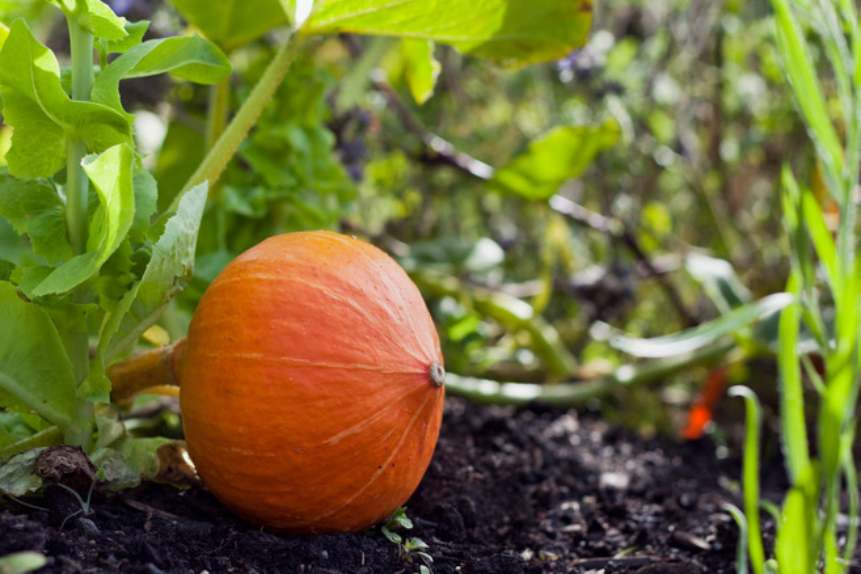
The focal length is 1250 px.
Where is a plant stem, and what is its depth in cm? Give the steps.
Pixel: (79, 215)
Opposite edges: (71, 15), (79, 443)
Size in the image = sqrt((79 - 71)^2 + (443 - 15)^2) = 428 px
True size: about 25.2 cm
Depth = focal length * true size / size in the image = 1250 * 25.2 / 428 = 73.6 cm
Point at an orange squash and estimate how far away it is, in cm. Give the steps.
Pixel: (312, 384)
Opposite edges: (309, 531), (315, 232)
Size in the image = sqrt((315 - 309)^2 + (531 - 232)^2) = 299 px
True size: about 17.4 cm
Depth = focal length * true size / size in the image = 1250 * 17.4 / 299 = 72.7 cm
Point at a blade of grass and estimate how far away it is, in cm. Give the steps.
Pixel: (793, 391)
Opposite edges: (790, 275), (793, 482)
Size in the image = sqrt((793 - 790)^2 + (482 - 275)^2) = 207 px
True size: about 10.8 cm
Depth = focal length * true size / size in the image = 1250 * 10.8 / 207 = 65.2 cm
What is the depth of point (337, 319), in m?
0.720
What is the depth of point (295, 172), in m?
1.004
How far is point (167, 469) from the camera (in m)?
0.790
